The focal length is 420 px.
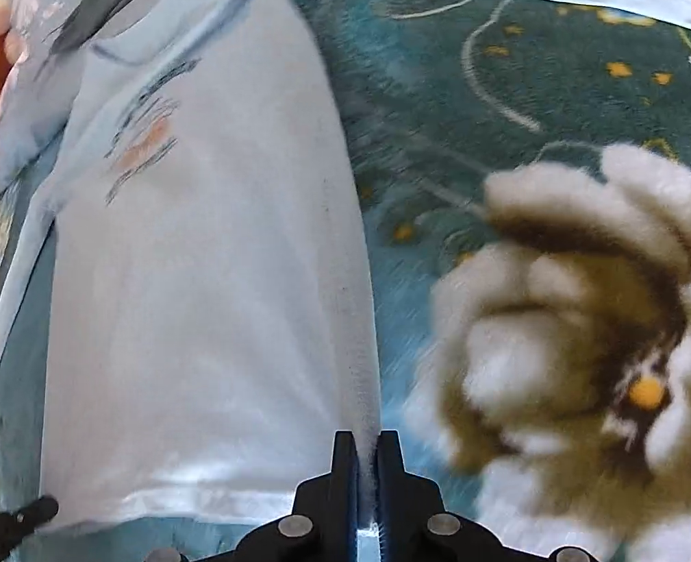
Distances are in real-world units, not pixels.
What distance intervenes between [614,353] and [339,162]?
0.421 feet

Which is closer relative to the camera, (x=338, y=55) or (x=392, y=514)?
(x=392, y=514)

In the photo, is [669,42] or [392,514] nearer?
[392,514]

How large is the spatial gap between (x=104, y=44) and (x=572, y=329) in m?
0.506

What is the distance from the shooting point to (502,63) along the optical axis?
165 mm

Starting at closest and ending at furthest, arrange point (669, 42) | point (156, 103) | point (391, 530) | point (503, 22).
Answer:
point (391, 530) → point (669, 42) → point (503, 22) → point (156, 103)

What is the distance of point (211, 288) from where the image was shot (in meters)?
0.203

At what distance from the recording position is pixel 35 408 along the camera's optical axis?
31.7cm

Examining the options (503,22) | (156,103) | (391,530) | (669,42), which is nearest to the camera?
(391,530)

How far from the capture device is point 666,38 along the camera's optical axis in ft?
0.414

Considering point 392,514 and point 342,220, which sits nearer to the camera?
point 392,514

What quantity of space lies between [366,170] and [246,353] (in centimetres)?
9.7

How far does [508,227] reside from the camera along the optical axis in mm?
145

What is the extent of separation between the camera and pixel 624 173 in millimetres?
127

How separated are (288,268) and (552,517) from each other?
14.1 cm

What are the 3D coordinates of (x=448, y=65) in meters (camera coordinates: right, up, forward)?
(0.048, 0.104, 0.178)

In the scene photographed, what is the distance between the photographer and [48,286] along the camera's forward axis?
35.1 cm

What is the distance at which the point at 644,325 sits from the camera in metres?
0.112

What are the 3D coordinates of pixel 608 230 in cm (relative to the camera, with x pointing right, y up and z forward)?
(9.1, 2.0, 12.6)

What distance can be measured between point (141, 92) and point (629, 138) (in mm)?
371

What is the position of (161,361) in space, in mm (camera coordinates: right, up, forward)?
(-101, -42, 212)

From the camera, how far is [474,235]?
150 mm

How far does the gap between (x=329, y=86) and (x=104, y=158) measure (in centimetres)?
25.5
